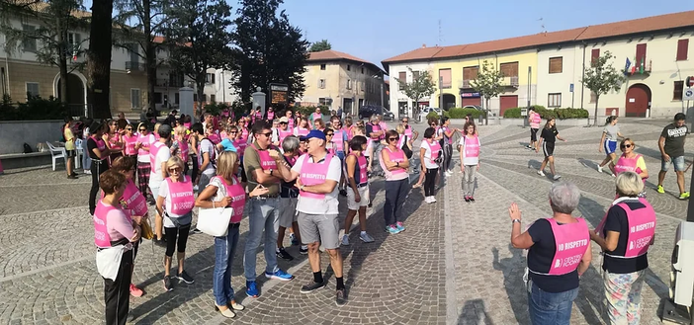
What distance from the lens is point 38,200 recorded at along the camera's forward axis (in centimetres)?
948

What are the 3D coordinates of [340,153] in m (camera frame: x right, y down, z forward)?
(-0.15, -0.21, 9.88)

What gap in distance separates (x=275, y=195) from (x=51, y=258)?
362 cm

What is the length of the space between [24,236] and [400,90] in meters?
47.7

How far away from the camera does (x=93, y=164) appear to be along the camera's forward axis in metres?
8.23

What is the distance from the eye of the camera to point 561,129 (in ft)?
80.6

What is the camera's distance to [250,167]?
15.6ft

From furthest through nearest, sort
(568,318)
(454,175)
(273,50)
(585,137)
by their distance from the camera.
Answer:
1. (273,50)
2. (585,137)
3. (454,175)
4. (568,318)

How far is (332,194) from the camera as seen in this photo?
15.3ft

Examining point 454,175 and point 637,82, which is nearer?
point 454,175

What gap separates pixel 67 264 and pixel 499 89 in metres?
36.2

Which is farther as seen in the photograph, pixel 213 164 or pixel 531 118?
pixel 531 118

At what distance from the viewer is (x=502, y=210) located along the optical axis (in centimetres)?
848

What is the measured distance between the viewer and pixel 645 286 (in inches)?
189

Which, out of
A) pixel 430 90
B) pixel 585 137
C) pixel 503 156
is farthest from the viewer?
pixel 430 90

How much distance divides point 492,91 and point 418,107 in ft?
55.3

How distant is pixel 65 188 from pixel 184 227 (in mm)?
8198

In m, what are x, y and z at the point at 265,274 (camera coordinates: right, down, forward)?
(-1.06, 1.45, 5.35)

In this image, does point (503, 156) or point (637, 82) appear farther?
point (637, 82)

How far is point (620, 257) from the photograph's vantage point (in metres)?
3.50

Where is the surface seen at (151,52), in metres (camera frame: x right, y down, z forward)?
(-13.52, -7.60, 28.59)

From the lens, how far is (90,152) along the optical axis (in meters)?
8.04

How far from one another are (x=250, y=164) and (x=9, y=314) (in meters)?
2.88
